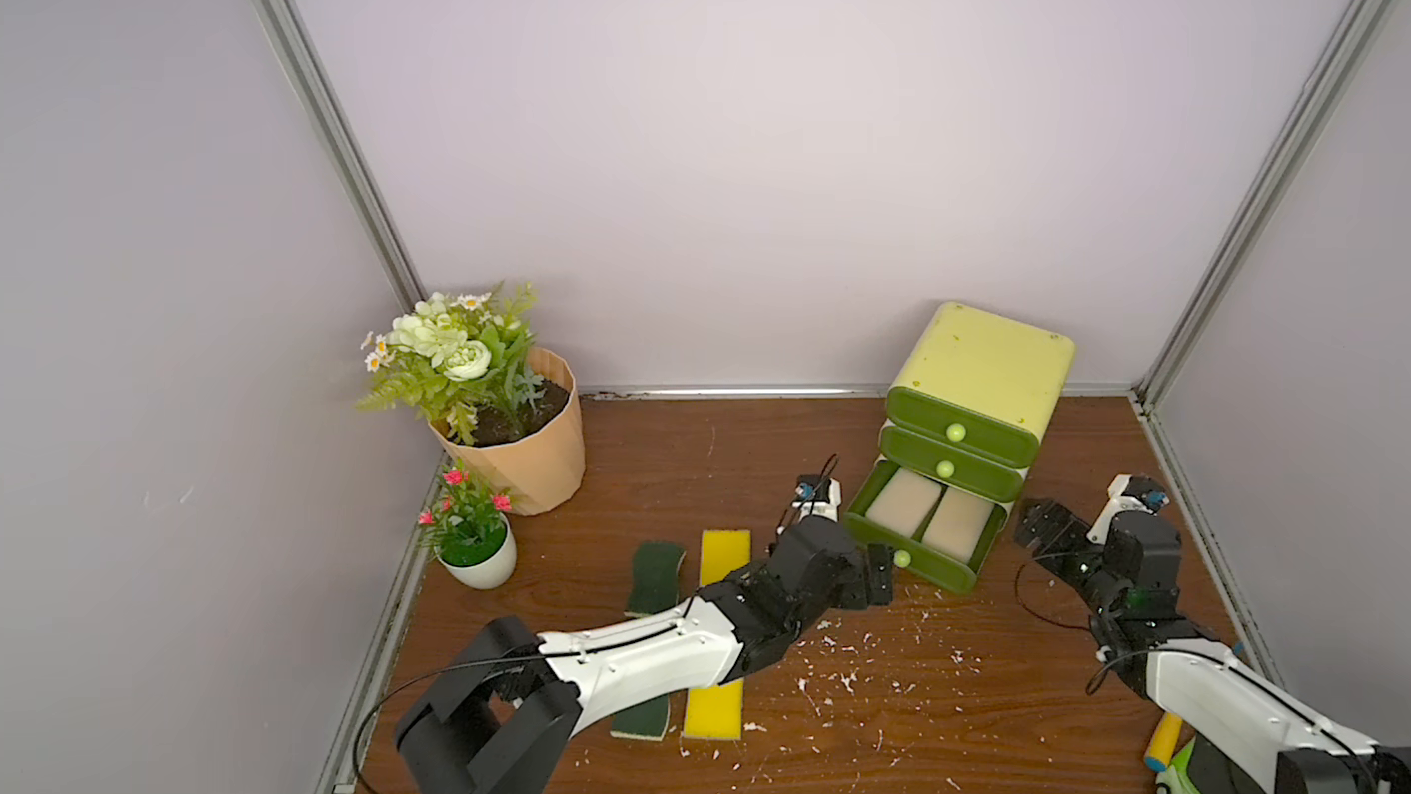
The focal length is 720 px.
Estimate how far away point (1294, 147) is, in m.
0.900
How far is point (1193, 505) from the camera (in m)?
1.147
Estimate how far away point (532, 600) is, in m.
0.995
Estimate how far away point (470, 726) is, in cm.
48.9
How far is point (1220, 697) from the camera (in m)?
0.545
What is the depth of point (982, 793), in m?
0.830
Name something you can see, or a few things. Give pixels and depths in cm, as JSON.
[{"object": "top green drawer", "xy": [946, 421], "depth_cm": 92.5}, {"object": "middle green drawer", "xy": [913, 449], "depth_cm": 97.4}, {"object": "small white flower pot", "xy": [494, 571], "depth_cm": 94.9}, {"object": "white flowers green plant", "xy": [466, 361], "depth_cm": 84.3}, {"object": "pink flowers small plant", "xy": [469, 523], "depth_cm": 95.5}]
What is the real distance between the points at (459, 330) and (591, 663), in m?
0.516
